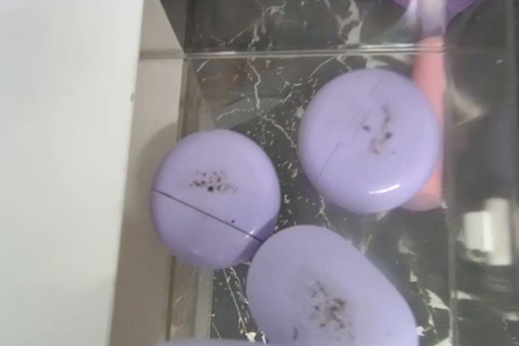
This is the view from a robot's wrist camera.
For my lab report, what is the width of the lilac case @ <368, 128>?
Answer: about 4.4 centimetres
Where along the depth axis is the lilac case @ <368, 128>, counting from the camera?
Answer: about 12.9 centimetres
